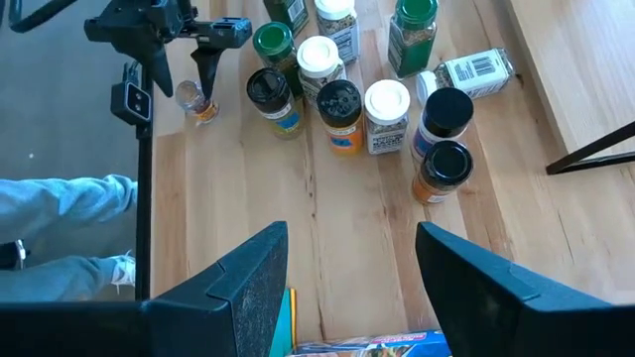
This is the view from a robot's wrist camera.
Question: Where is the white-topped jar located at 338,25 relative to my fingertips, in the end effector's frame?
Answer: 0.3 inches to the right, 3.6 inches up and 12.7 inches forward

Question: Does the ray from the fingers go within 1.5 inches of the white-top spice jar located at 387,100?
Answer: no

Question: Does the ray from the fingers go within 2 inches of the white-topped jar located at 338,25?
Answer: no

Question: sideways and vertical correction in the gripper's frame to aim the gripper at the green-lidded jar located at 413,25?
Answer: 3.4 inches to the right and 3.5 inches up

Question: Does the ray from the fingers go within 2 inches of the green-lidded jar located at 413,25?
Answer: no

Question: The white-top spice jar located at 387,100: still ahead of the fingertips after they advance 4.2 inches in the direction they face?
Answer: yes

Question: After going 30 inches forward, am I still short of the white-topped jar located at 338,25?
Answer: no

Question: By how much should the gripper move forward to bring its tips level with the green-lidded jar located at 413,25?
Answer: about 11.1 inches

